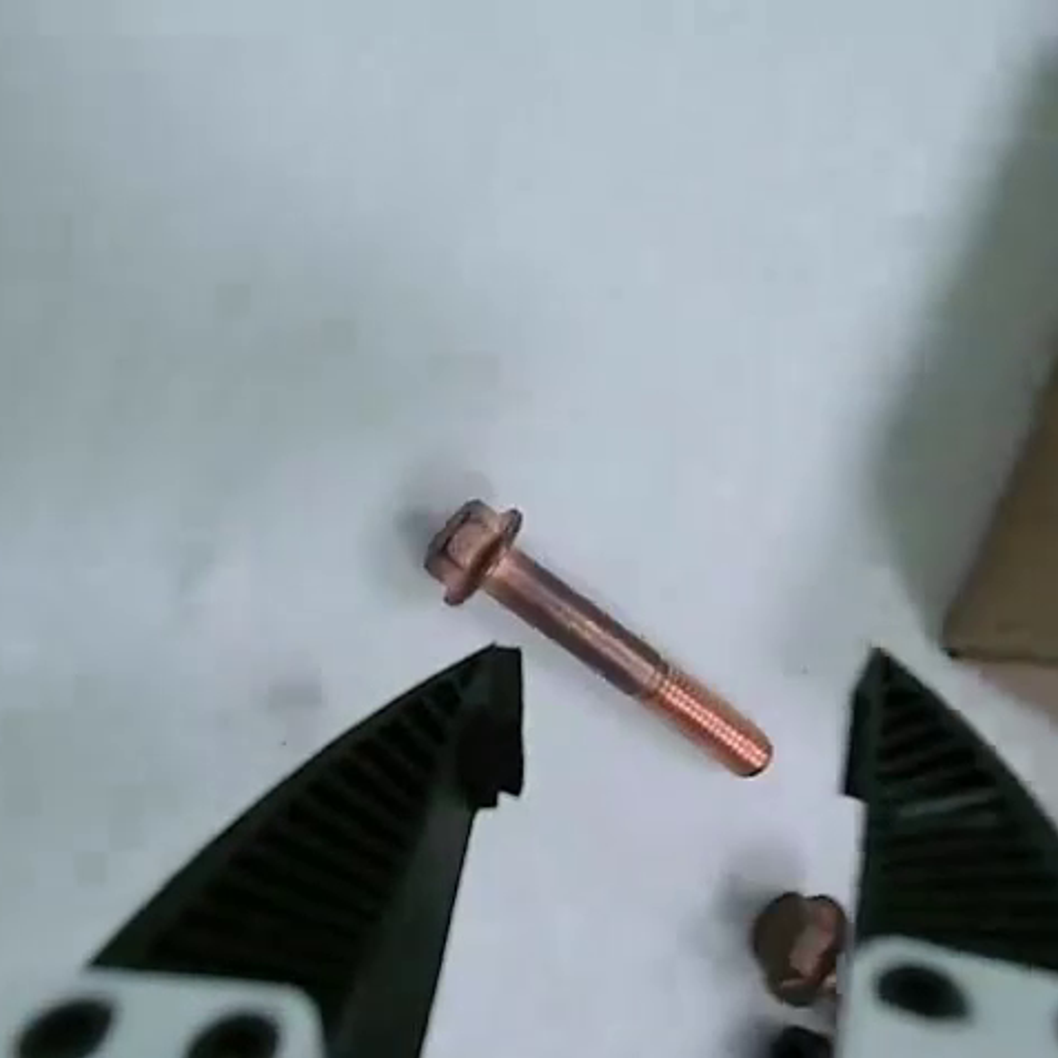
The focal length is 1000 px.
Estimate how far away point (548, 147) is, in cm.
19.8
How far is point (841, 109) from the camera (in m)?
0.21
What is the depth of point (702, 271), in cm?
20.2
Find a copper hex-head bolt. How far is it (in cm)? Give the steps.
Pixel: (799, 932)
Edges: (790, 1003), (804, 896)
Apparent size = √((804 − 790)² + (1003 − 896)²) = 108 px
Actual size ≈ 1.9 cm
Depth = focal length × actual size / apparent size = 1000 × 1.9 / 108 = 17.6 cm
